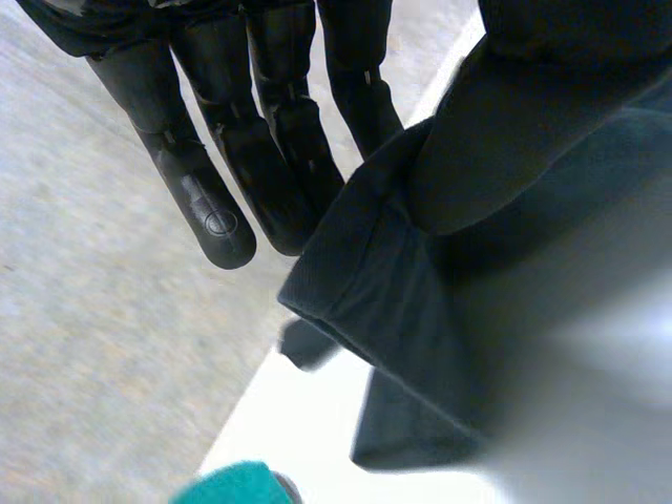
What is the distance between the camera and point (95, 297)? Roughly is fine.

0.59 metres

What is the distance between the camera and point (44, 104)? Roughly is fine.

0.57 metres

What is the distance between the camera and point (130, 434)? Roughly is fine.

0.59 metres

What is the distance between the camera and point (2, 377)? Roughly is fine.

0.54 metres

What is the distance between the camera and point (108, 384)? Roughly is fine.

0.59 metres

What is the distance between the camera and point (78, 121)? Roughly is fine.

0.59 metres

